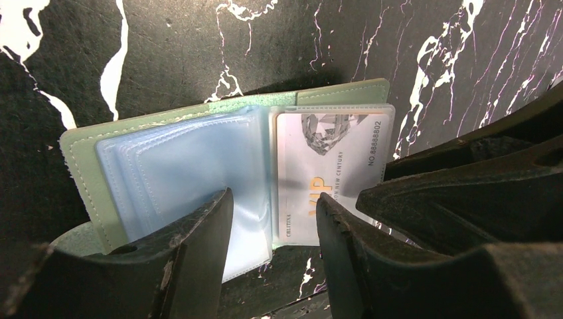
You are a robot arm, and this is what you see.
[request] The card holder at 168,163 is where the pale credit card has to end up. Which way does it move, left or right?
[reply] left
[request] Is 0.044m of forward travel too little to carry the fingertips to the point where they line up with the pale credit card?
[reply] no
